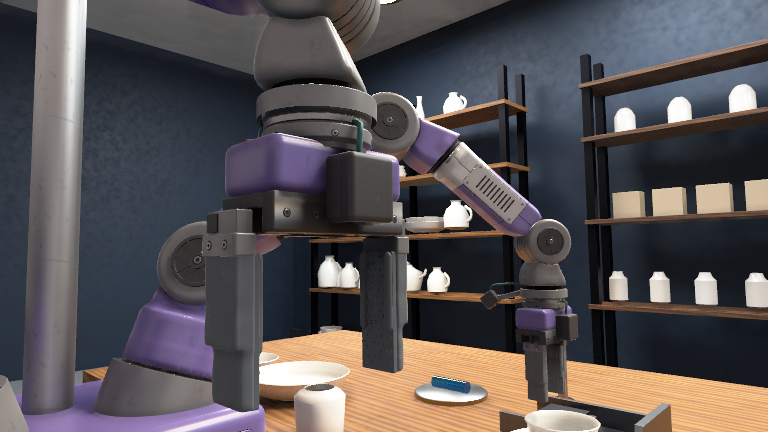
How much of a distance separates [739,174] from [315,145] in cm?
399.9

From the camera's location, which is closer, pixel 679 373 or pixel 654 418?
pixel 654 418

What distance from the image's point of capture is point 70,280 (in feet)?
1.98

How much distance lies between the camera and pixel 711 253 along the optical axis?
3.51m

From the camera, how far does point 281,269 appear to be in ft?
22.23

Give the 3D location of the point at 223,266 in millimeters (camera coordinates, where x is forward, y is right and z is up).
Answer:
(242, -77, -24)

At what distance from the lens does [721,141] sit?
3.50m

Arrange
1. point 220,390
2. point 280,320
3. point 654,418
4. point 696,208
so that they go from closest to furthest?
point 220,390 < point 654,418 < point 696,208 < point 280,320

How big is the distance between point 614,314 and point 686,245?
0.70 meters

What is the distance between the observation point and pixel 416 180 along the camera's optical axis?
4.78 metres

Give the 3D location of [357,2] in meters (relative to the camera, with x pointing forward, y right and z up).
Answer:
(0.285, -0.015, 0.121)

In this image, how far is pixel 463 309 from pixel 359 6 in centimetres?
478.1

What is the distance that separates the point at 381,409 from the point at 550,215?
351.8cm

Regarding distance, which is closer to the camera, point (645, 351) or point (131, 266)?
point (645, 351)

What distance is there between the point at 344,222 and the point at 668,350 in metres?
4.10

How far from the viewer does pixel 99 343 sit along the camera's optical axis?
16.789ft

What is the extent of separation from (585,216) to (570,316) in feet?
11.98

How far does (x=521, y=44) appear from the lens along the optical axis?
459.4 centimetres

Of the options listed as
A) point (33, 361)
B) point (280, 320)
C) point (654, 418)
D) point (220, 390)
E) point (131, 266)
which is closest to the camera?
point (220, 390)

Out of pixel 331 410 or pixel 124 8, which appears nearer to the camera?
pixel 331 410

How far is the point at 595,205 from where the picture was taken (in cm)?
360.7

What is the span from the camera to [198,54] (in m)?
5.85

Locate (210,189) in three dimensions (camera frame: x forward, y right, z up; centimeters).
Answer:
(610.2, -210.2, 32.1)
